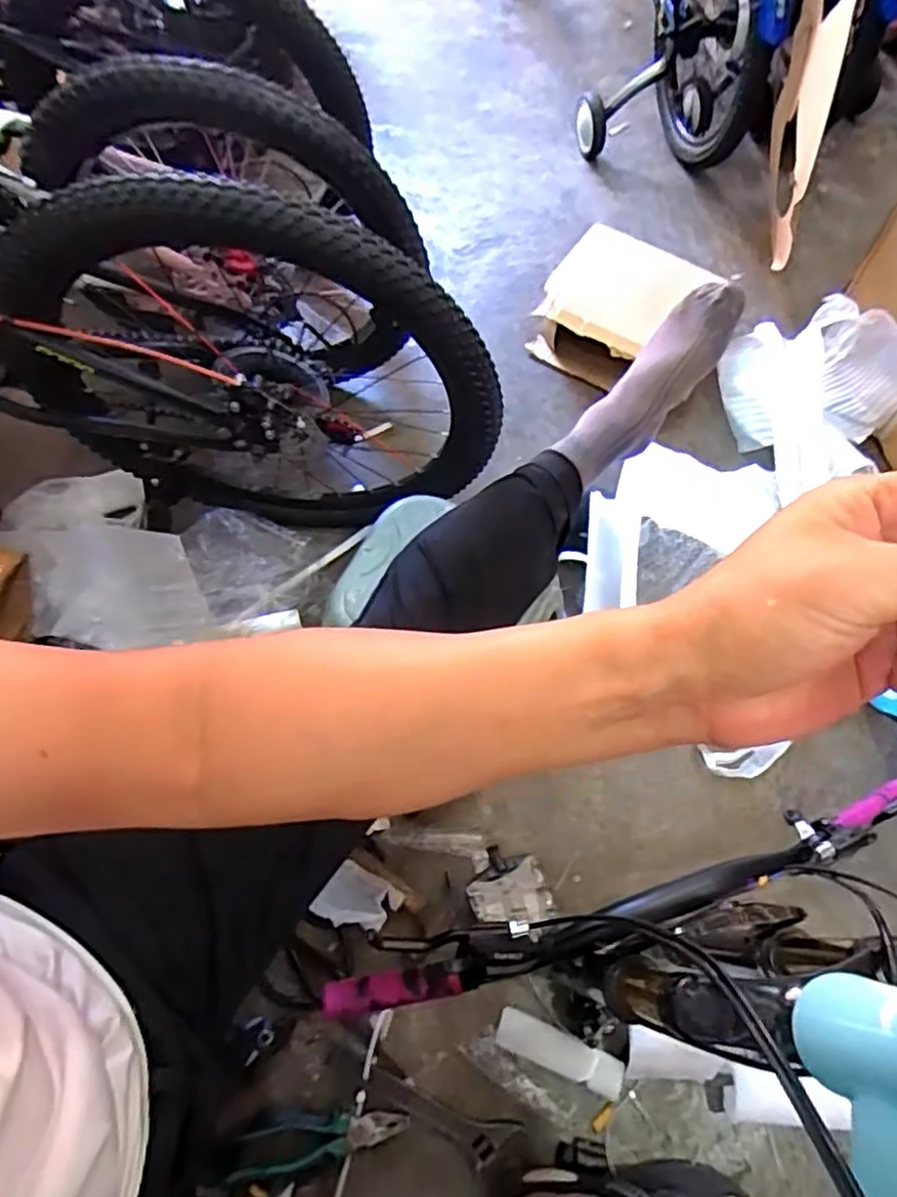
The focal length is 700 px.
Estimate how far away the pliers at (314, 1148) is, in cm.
75.0
